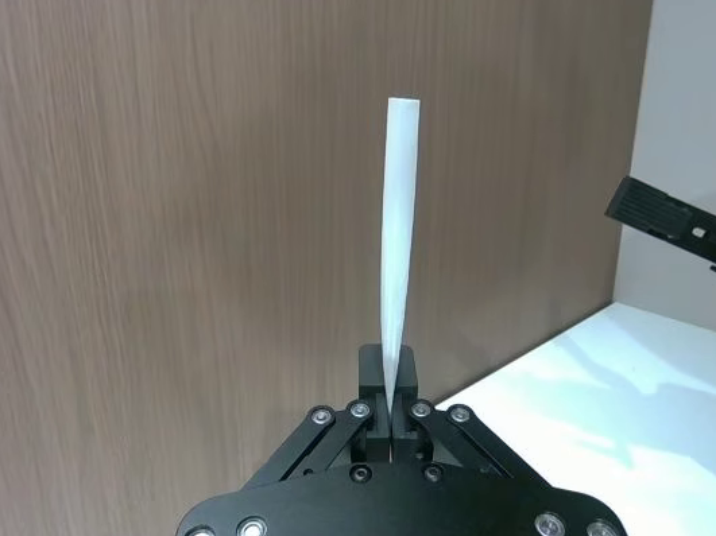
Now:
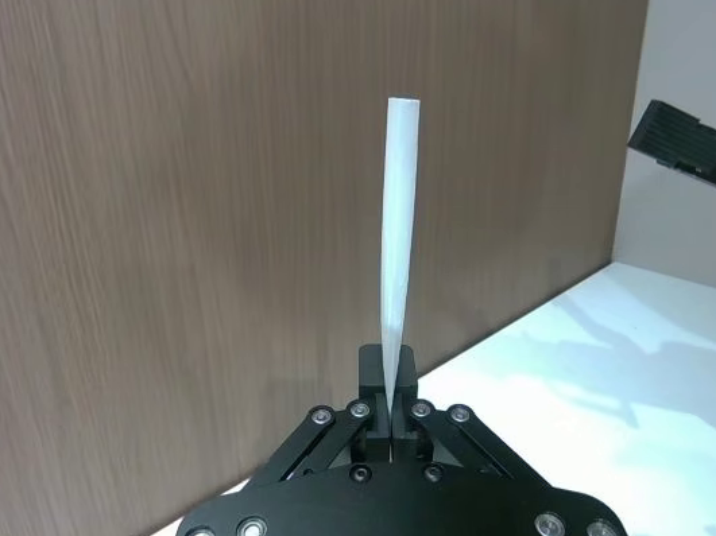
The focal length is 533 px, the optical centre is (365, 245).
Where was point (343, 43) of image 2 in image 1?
[355, 99]
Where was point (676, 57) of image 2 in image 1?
[673, 107]
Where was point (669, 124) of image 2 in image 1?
[640, 197]
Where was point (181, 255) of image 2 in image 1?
[200, 293]
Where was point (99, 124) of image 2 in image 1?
[132, 174]
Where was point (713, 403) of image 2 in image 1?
[709, 445]
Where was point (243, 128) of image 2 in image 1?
[261, 177]
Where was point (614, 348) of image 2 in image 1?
[613, 388]
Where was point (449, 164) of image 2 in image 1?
[453, 209]
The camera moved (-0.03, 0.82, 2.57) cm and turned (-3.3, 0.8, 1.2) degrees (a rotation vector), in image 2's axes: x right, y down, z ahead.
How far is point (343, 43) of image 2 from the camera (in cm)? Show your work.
In image 1: (355, 99)
Lens distortion: small
With the camera's turn undone = (355, 99) rotated by (3.3, -0.8, -1.2) degrees = (344, 66)
Shift in y = 66 - 43 = 23 px
Pixels from centre = 66 - 245 = -179 px
Depth = (focal length * move down - pixels from centre * move ahead) / shift = (533 * 0.82 - (-179) * 2.57) / 23 = (437.06 - (-460.03)) / 23 = 897.09 / 23 = 39.0 cm
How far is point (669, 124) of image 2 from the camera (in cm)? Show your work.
In image 1: (640, 197)
Lens distortion: small
With the camera's turn undone = (640, 197) rotated by (3.3, -0.8, -1.2) degrees = (631, 161)
Shift in x = 631 - 669 = -38 px
Pixels from centre = 631 - 365 = 266 px
Depth = (focal length * move right - pixels from centre * move ahead) / shift = (533 * (-0.03) - 266 * 2.57) / (-38) = (-15.99 - 683.62) / (-38) = -699.61 / (-38) = 18.4 cm
